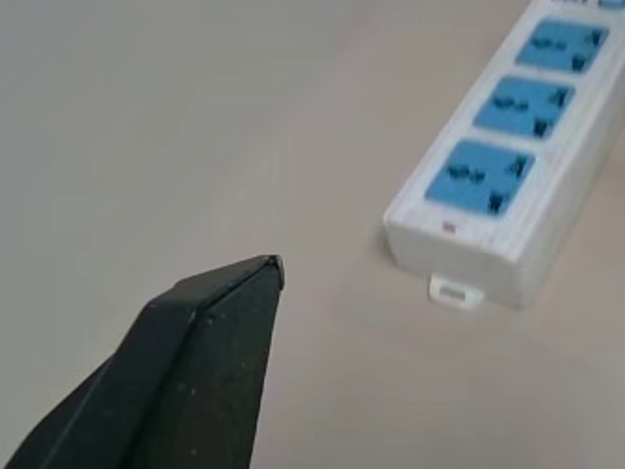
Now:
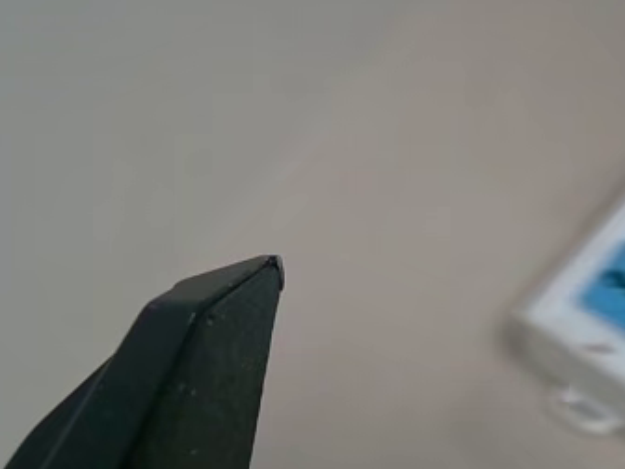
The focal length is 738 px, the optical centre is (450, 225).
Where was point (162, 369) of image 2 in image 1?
on the gripper
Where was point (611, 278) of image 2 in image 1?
moved
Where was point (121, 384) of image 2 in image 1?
on the gripper
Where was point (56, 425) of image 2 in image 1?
on the gripper
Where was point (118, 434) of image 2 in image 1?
on the gripper
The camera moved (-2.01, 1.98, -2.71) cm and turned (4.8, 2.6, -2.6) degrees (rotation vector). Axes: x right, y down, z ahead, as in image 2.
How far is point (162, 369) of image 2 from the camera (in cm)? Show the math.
Same point in image 1: it moves with the camera, so can't triangulate
Estimated depth ≈ 6.7 cm
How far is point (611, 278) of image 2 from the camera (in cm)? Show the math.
Same point in image 1: it moved, so can't triangulate
Estimated depth ≈ 25.2 cm
